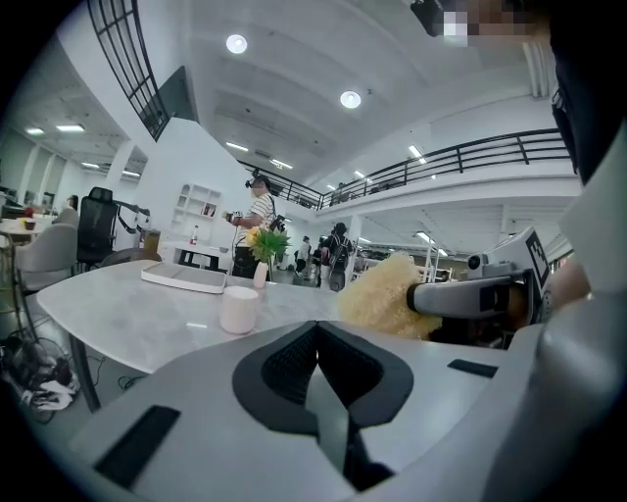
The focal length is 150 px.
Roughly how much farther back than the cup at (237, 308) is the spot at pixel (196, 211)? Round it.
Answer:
Something like 2.3 m.
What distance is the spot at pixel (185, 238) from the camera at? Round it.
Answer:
About 2.5 m.
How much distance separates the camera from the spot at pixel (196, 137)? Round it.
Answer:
It's roughly 2.4 m from the lens.
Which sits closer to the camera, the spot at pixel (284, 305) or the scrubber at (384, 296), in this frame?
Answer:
The scrubber at (384, 296) is nearer.
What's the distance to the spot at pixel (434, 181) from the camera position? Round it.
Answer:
Approximately 2.3 m.
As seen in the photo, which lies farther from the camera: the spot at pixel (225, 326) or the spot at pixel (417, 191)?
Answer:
It would be the spot at pixel (417, 191).
